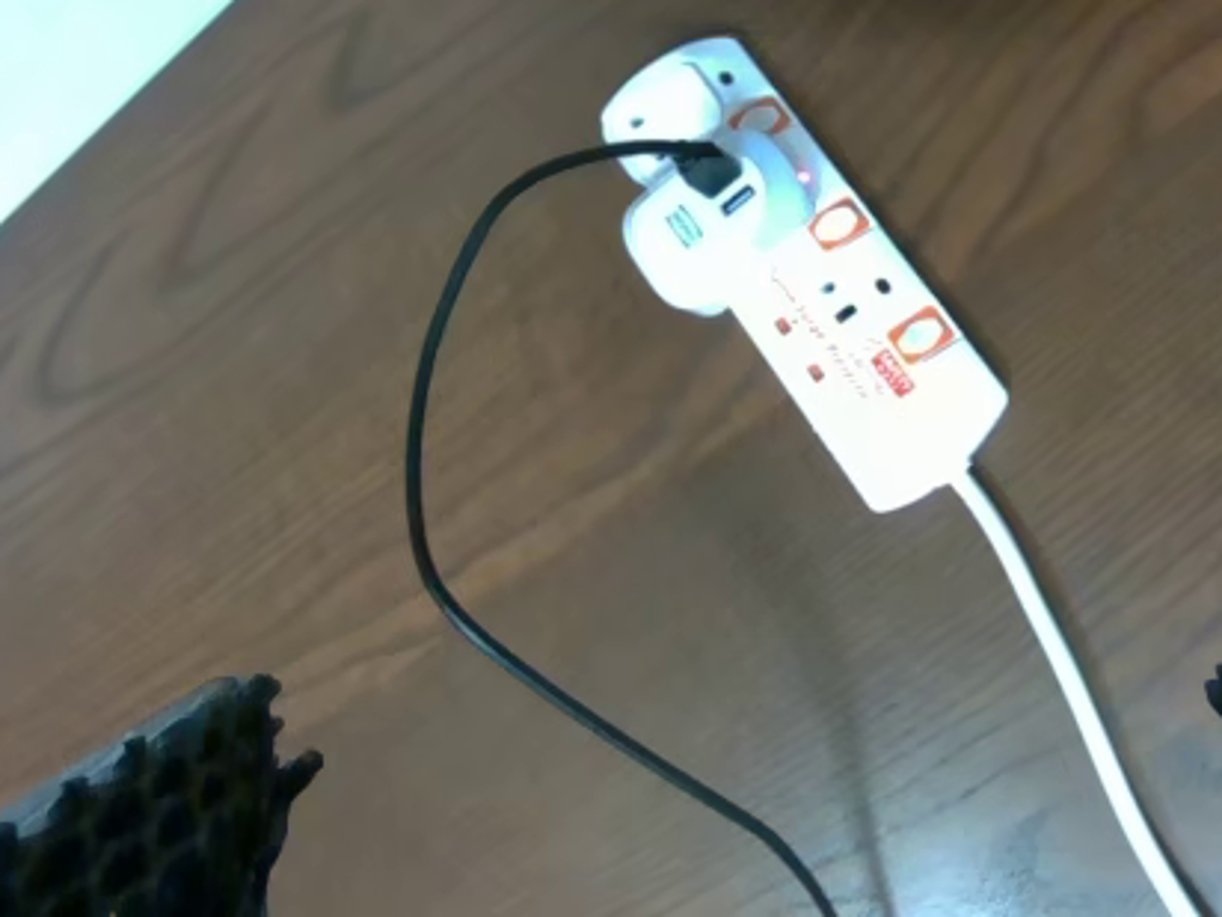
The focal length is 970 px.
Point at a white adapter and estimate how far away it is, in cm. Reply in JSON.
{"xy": [769, 247], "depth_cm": 35.4}
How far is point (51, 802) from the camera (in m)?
0.070
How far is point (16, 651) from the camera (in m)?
0.513
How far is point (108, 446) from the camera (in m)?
0.507
